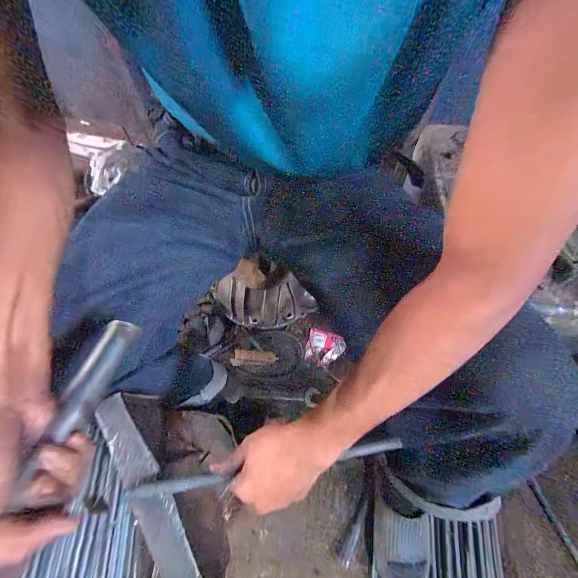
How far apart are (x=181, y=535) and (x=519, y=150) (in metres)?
0.50

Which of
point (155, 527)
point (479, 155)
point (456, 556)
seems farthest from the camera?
point (456, 556)

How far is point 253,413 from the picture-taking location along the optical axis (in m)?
0.73

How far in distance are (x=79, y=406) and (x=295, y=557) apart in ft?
2.05

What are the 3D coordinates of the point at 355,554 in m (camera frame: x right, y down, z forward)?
(0.133, 0.539, 0.585)

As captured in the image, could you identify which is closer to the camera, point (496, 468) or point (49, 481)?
point (49, 481)

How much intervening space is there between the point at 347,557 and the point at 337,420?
1.753 ft

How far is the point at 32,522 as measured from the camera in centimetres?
16.8

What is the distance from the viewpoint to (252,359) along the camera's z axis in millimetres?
791

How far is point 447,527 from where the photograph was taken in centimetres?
59.0

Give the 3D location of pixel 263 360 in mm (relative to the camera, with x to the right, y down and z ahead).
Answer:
(-71, 198, 794)

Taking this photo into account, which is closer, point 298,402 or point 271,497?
point 271,497

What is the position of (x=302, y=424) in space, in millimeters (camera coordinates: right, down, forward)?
(13, 137, 291)

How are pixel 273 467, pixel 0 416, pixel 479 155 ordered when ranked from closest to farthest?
1. pixel 0 416
2. pixel 479 155
3. pixel 273 467

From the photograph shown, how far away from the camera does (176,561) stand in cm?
33.5

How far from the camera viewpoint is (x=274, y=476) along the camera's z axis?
29.3 cm

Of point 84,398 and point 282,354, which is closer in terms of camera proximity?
point 84,398

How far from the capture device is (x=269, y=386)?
76.6 centimetres

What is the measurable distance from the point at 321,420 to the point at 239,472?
0.409ft

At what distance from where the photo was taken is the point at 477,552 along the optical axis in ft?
1.90

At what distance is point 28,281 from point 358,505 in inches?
27.36

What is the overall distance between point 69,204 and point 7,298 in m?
0.10

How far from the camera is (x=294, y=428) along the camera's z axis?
11.61 inches
